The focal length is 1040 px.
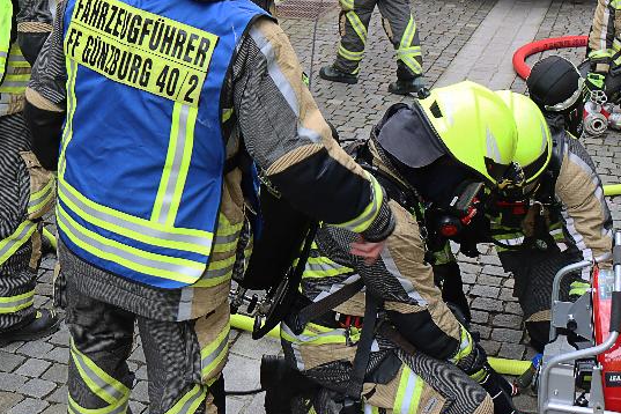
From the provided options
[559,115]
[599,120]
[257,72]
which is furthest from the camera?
[599,120]

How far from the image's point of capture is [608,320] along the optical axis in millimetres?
3298

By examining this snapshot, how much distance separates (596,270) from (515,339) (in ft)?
3.46

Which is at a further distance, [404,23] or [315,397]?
[404,23]

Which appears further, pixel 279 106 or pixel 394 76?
pixel 394 76

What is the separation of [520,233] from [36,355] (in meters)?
2.10

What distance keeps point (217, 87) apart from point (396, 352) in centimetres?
129

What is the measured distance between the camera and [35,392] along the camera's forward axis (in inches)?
165

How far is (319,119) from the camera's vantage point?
2866mm

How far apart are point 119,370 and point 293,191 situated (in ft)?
3.31

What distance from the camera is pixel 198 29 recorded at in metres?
2.74

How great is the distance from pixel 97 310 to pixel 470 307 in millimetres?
2110

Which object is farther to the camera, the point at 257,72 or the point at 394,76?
the point at 394,76

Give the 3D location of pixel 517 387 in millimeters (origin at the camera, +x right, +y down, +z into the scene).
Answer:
(813, 709, 4158)

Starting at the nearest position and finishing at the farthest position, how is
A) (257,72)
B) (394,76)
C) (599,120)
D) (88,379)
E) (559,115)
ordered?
(257,72) → (88,379) → (559,115) → (599,120) → (394,76)

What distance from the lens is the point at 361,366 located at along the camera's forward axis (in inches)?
139

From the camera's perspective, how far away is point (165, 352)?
10.1 feet

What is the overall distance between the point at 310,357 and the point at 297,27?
269 inches

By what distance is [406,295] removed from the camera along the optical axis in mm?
3385

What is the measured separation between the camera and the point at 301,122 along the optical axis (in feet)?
9.18

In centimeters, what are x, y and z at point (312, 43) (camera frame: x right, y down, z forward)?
(2, -142, 895)

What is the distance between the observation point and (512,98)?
359cm

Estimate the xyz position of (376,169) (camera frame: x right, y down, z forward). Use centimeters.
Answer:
(22, -13, 353)
